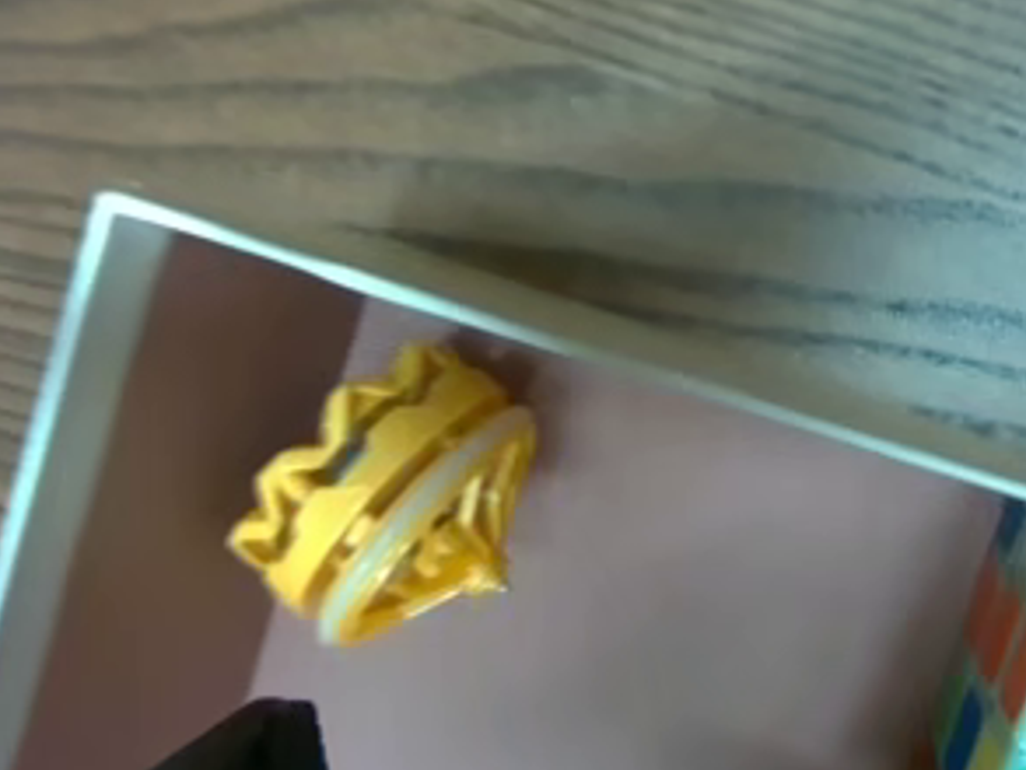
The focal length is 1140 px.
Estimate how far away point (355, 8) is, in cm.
22.4
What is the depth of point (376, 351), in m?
0.225
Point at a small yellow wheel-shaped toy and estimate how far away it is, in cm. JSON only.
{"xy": [376, 526], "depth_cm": 17.5}
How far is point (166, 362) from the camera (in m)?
0.155
